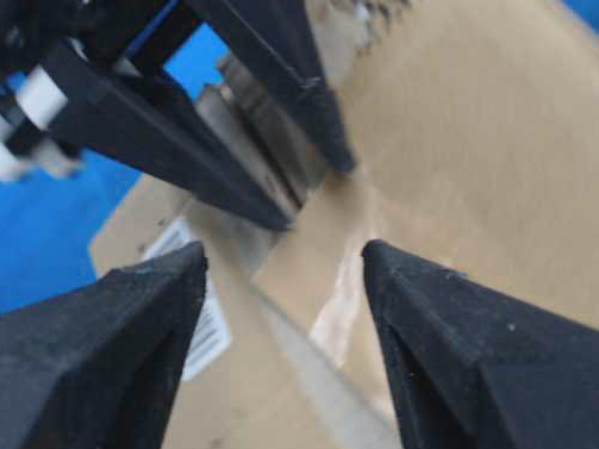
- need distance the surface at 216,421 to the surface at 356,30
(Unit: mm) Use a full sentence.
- The segment joining the surface at 216,421 and the surface at 356,30 has a length of 140 mm.
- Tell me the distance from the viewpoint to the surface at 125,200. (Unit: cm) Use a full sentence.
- In camera coordinates, the surface at 125,200 has a depth of 31.4 cm.
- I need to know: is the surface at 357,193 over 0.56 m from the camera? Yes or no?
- no
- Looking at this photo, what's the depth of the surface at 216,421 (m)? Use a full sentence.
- From where the picture was taken, the surface at 216,421 is about 0.257 m away.
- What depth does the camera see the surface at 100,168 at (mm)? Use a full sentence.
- The depth of the surface at 100,168 is 502 mm.
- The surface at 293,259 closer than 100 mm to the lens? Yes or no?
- no
